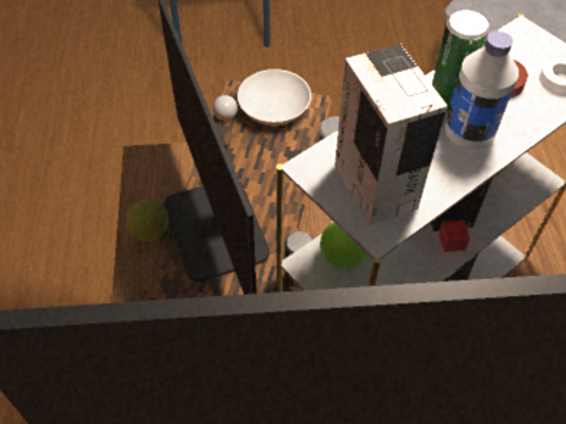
Input: Is the block at pixel (x=454, y=236) nearer than 56 cm to the camera or not?
Output: No.
Input: Looking at this photo, what's the depth of the can at pixel (x=455, y=51)?
Output: 86.6 cm.
Input: Of point (x=173, y=58) and the box at pixel (x=386, y=132), which is a longer way from the camera?
Output: Point (x=173, y=58).
Input: Please tell me the depth of point (x=210, y=216) as seen from the camera.
Output: 142.4 cm.
Input: For this image, is point (x=442, y=372) less than 200 cm away from the camera?
Output: Yes.
Input: What's the z-distance of point (x=113, y=212) from the camera?
Output: 251.3 cm.
